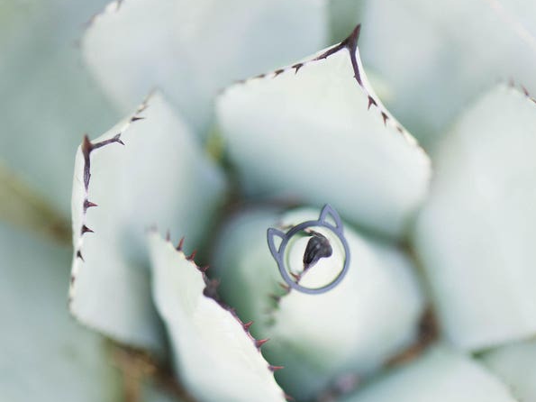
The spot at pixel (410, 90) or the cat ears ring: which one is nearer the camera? the cat ears ring
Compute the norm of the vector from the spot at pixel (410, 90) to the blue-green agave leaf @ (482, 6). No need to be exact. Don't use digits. forty-three millimetres
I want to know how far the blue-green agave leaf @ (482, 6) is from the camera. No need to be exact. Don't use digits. four hundred nineteen millimetres
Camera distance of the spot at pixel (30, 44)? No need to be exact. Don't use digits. four hundred forty-six millimetres
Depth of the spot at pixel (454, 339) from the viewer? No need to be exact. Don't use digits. four hundred forty-two millimetres
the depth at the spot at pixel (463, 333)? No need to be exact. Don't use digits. four hundred thirty-eight millimetres
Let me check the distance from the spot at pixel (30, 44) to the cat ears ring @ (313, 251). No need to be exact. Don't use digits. one hundred thirty-two millimetres
